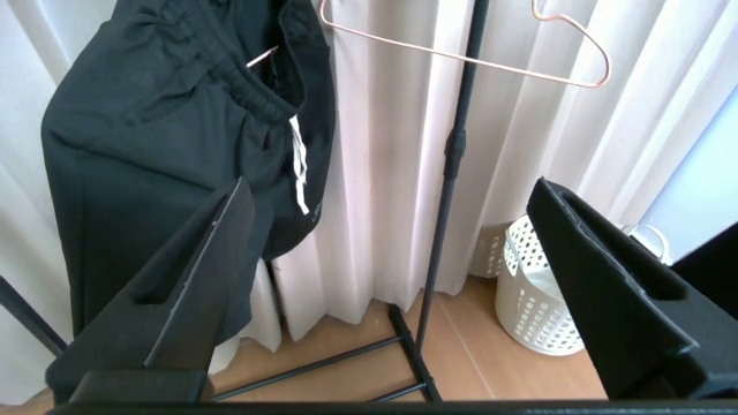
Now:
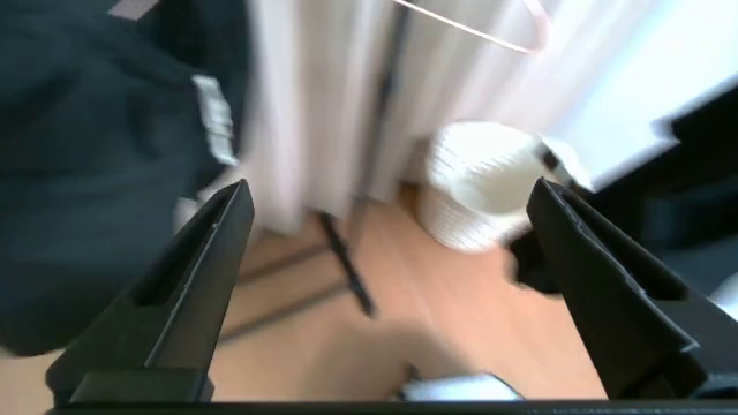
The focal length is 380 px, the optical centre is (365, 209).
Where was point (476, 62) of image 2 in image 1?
[546, 146]
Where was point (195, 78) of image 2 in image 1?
[292, 120]
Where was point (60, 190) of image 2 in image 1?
[167, 197]
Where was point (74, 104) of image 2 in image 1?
[194, 118]
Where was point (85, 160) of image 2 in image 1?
[192, 173]
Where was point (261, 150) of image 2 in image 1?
[331, 231]
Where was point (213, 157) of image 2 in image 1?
[297, 205]
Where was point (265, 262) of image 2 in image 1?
[330, 354]
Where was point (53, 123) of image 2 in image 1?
[176, 131]
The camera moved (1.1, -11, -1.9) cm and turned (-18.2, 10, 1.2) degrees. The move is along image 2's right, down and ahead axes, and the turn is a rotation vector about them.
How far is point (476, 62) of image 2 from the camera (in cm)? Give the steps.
Match in image 1: (546, 146)
Lens distortion: small
Without the rotation = (546, 146) rotated by (18.2, -10, -1.2) degrees = (482, 16)
Shift in y = 16 − 62 = -46 px
Pixels from centre = 16 − 209 = -193 px
Depth = (focal length × move down − pixels from centre × move ahead) ÷ shift = (380 × (-11) − (-193) × (-1.9)) ÷ (-46) = (-4180 − 366.7) ÷ (-46) = -4546.7 ÷ (-46) = 98.8 cm
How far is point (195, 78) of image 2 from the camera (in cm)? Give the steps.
Match in image 1: (292, 120)
Lens distortion: small
Without the rotation = (292, 120) rotated by (18.2, -10, -1.2) degrees = (199, -30)
Shift in y = -30 − 78 = -108 px
Pixels from centre = -30 − 209 = -239 px
Depth = (focal length × move down − pixels from centre × move ahead) ÷ shift = (380 × (-11) − (-239) × (-1.9)) ÷ (-108) = (-4180 − 454.1) ÷ (-108) = -4634.1 ÷ (-108) = 42.9 cm
